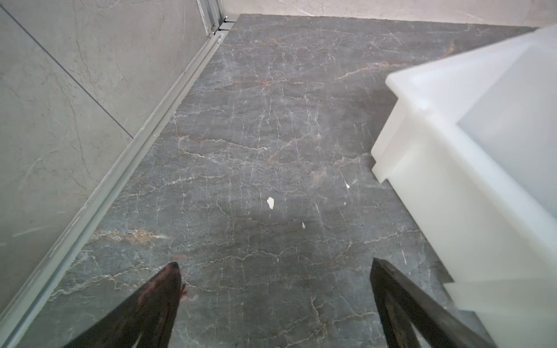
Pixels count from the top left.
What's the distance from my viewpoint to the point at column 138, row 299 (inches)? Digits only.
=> 2.7
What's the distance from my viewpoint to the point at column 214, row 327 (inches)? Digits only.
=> 5.2
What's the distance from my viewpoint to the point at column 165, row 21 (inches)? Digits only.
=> 12.3
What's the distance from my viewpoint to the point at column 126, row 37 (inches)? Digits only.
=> 10.1
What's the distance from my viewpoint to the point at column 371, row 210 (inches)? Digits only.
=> 6.5
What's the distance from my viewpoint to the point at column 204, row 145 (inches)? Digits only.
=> 8.4
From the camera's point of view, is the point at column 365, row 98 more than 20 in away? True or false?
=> False.
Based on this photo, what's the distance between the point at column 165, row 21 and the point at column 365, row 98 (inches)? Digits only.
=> 12.9
